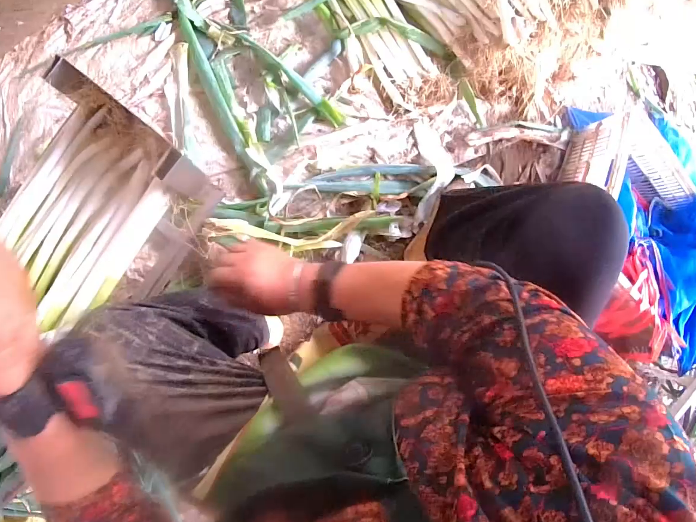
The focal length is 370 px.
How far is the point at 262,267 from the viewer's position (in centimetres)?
41.1

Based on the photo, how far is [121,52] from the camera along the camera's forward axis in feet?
2.112

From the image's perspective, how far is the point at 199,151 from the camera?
68.7 centimetres

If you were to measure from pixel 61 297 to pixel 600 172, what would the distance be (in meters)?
1.025

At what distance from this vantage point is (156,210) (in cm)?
45.9

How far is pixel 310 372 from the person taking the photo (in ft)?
1.185

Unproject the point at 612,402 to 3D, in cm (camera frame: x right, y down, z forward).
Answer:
(13.7, 6.9, 14.2)

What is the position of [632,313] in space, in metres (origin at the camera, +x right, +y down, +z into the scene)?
(0.599, 0.098, 0.597)

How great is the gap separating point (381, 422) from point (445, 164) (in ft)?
1.987

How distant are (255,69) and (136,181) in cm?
40.4

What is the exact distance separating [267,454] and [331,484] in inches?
2.60

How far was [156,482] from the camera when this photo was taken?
260 mm

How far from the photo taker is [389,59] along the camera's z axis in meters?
0.717

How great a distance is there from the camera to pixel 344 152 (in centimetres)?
72.9

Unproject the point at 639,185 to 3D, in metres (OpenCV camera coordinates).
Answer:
(0.795, -0.220, 0.754)

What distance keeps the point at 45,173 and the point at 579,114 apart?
120.4cm

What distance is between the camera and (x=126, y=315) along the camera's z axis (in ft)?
1.000
